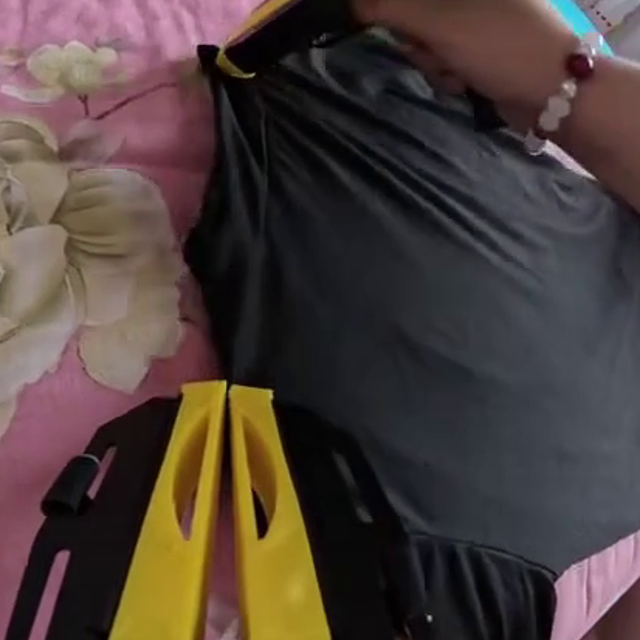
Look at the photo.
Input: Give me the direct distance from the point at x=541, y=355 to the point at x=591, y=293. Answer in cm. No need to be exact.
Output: About 16 centimetres, straight-line.
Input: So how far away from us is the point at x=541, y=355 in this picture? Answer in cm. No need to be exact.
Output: About 33 centimetres.
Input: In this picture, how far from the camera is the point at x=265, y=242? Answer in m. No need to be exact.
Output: I'd say 0.23 metres.
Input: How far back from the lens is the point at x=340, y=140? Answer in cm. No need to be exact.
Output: 30 centimetres or so.
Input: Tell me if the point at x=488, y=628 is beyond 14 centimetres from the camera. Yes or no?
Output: yes
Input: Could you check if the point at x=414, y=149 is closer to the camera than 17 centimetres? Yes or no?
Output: no
